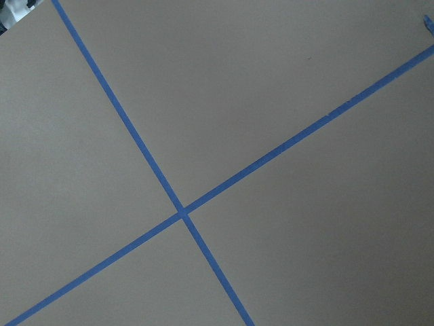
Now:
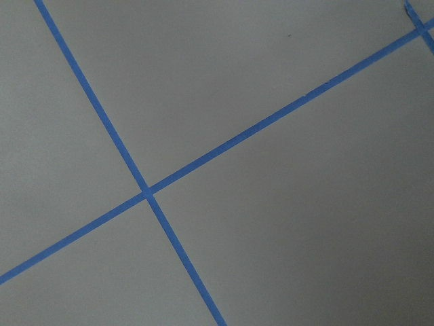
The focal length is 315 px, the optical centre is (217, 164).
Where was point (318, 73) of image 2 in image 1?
[339, 92]
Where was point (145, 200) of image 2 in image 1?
[181, 220]
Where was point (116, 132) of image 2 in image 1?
[152, 158]
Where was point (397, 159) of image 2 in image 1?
[424, 173]
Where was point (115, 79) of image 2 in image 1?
[150, 111]
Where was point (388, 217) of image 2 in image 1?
[418, 230]
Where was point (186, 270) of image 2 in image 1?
[221, 284]
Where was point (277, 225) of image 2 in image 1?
[306, 240]
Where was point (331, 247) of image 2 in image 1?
[361, 261]
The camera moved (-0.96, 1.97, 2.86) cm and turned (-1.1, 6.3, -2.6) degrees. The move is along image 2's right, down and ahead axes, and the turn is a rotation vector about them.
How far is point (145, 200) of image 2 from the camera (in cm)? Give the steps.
Match in image 1: (181, 220)
Lens distortion: small
Corrected for the turn = (181, 220) rotated by (1.1, -6.3, 2.6) degrees = (143, 212)
Parallax in y = 212 − 200 = 12 px
Pixels from centre = 212 − 164 = 48 px
Depth = (focal length × move down − pixels from centre × move ahead) ÷ parallax = (315 × 1.97 − 48 × 2.86) ÷ 12 = (620.55 − 137.28) ÷ 12 = 483.27 ÷ 12 = 40.3 cm
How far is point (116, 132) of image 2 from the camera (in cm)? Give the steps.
Match in image 1: (152, 158)
Lens distortion: small
Corrected for the turn = (152, 158) rotated by (1.1, -6.3, 2.6) degrees = (115, 148)
Parallax in y = 148 − 132 = 16 px
Pixels from centre = 148 − 164 = -16 px
Depth = (focal length × move down − pixels from centre × move ahead) ÷ parallax = (315 × 1.97 − (-16) × 2.86) ÷ 16 = (620.55 − (-45.76)) ÷ 16 = 666.31 ÷ 16 = 41.6 cm
